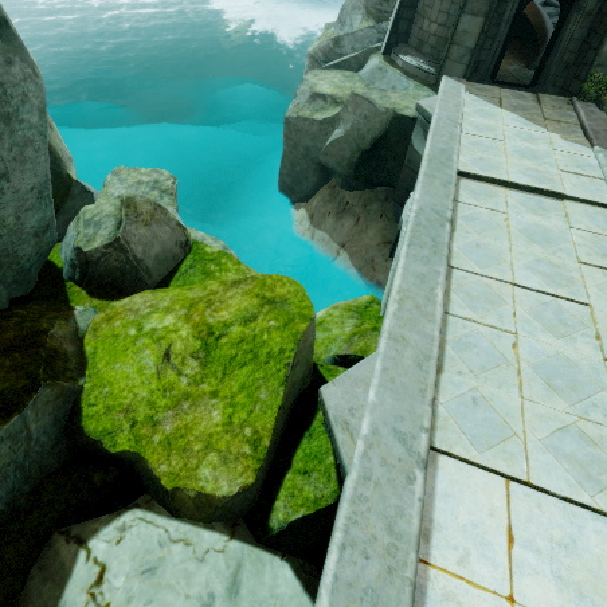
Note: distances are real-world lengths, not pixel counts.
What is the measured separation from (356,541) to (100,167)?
19581mm

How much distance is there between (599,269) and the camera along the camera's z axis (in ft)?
23.6

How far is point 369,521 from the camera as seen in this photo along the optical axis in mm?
3985

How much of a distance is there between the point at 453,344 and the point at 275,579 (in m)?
3.30

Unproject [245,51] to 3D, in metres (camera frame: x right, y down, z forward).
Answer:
(-8.11, -34.78, 54.96)

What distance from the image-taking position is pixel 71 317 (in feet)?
17.3

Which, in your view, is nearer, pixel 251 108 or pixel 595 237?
pixel 595 237

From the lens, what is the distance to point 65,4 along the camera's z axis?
211 ft

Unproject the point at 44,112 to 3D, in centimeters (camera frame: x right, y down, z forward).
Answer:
(-347, -256, 517)

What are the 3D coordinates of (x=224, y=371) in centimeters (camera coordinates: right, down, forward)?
(-99, 80, 533)

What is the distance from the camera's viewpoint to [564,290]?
6695mm

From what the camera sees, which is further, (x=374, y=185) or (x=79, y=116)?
(x=79, y=116)

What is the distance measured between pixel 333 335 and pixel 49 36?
2717 inches

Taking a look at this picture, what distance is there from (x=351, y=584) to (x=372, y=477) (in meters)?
0.87

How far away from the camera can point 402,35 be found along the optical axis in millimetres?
14575

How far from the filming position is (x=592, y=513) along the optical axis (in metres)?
4.58

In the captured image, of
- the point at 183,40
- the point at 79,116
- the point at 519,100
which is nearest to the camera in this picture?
the point at 519,100

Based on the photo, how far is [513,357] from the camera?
18.8 ft

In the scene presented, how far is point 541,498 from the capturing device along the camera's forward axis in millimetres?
4601

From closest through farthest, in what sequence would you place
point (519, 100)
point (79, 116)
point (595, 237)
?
point (595, 237) → point (519, 100) → point (79, 116)

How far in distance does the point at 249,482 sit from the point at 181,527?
0.78 meters

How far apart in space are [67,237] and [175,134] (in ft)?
57.3

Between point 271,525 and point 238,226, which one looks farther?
point 238,226
